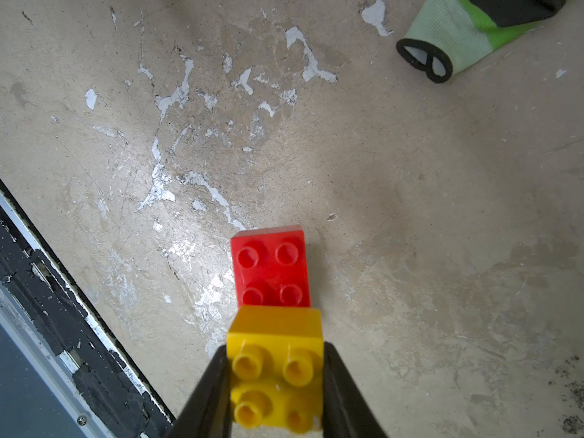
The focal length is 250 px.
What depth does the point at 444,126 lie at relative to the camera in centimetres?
23.3

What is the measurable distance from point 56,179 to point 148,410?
24.7cm

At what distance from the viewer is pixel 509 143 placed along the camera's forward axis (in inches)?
9.27

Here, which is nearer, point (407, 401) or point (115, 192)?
point (115, 192)

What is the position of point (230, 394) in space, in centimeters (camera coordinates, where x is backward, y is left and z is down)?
(-8.1, 2.1, 5.4)

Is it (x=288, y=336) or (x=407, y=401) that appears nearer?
(x=288, y=336)

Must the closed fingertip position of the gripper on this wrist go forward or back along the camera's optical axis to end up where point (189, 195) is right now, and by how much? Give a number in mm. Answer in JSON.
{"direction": "forward", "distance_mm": 138}

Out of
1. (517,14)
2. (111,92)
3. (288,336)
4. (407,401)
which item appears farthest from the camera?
(407,401)

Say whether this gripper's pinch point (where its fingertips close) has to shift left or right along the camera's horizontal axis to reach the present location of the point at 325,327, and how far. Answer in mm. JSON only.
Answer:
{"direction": "right", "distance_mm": 39}

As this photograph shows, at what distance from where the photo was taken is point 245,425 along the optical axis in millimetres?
79

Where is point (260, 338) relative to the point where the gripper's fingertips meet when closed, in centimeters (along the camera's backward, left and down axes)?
(1.5, 0.3, -1.4)

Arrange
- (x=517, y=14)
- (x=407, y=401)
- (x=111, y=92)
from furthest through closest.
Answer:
(x=407, y=401), (x=111, y=92), (x=517, y=14)

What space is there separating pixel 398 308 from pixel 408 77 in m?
0.199

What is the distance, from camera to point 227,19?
0.718 ft

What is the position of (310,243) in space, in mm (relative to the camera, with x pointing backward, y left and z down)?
(-241, -17, 22)

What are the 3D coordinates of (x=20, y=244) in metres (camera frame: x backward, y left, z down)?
(-0.235, 0.285, 0.024)

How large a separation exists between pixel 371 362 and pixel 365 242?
4.46 inches

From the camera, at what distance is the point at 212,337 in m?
0.248

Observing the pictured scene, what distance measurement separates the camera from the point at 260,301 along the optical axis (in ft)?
0.344

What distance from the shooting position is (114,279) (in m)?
0.241

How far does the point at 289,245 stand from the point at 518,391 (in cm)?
30.7

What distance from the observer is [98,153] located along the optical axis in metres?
0.228

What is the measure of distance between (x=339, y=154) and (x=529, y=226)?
18.2cm

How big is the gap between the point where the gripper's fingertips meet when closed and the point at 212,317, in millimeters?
174

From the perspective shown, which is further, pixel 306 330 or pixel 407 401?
pixel 407 401

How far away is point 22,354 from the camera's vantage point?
242mm

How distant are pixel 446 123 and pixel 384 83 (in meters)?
0.065
